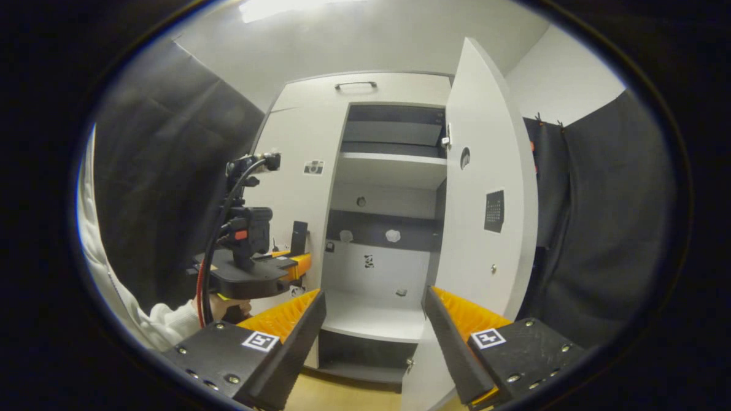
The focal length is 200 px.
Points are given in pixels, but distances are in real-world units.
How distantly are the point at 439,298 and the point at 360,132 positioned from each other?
1.810 feet

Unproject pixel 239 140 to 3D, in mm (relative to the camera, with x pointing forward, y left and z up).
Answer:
(787, 634, 370)

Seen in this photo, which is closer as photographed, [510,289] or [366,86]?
[510,289]

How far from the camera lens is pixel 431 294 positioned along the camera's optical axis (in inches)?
4.88

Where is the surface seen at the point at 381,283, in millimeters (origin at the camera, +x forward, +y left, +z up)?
(597, -51, -290)

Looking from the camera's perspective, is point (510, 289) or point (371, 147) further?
point (371, 147)

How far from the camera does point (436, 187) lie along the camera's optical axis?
1.756 feet

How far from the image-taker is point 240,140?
0.792 metres

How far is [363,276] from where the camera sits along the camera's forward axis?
61.7 centimetres

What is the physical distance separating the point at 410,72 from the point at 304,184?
1.388ft

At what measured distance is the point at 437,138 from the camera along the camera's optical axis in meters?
0.508

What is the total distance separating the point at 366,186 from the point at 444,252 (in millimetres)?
421

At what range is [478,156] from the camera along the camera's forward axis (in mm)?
170

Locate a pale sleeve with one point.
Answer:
(145, 327)

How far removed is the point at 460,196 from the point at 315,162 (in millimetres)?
272

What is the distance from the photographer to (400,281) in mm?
582

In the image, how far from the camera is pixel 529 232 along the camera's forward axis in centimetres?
8.5

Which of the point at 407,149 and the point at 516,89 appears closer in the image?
the point at 407,149
